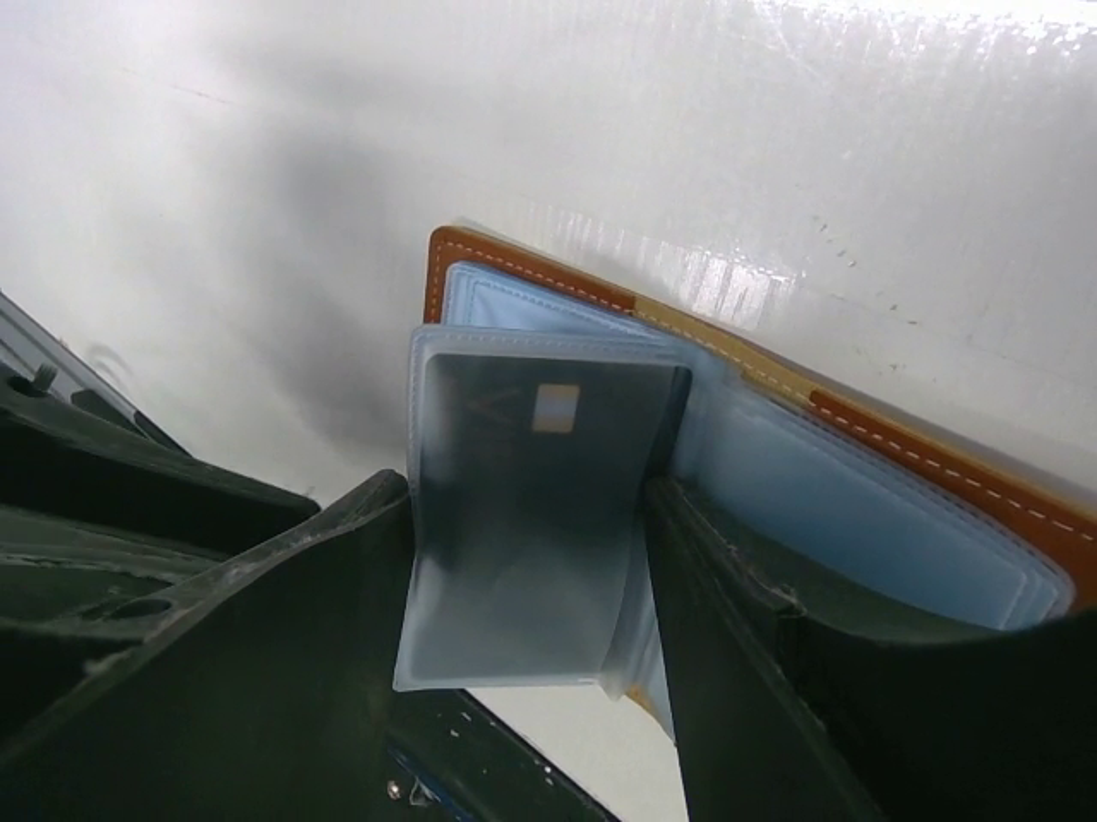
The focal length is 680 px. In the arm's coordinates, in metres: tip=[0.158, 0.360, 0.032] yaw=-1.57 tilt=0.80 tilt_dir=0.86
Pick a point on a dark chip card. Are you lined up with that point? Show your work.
Dark chip card: pixel (540, 463)
Spot straight below the gripper: (532, 490)
Offset right in the picture ≈ 0.006 m
Offset up in the picture ≈ 0.010 m
Picture right, in the arm's axes = (cos(yaw), sin(yaw)) = (cos(-1.57), sin(-1.57)) = (0.001, -1.000)
Picture up, in the arm's axes = (-sin(yaw), cos(yaw)) = (1.000, 0.001)
Move = offset right × picture right + offset up × picture up = 0.006 × (0.001, -1.000) + 0.010 × (1.000, 0.001) = (0.010, -0.006) m
New position = tip + move = (0.158, 0.360) + (0.010, -0.006) = (0.168, 0.354) m
Length of the move = √(0.010² + (-0.006)²) = 0.012 m
Lined up (within 0.02 m)? 0.012 < 0.02, so yes
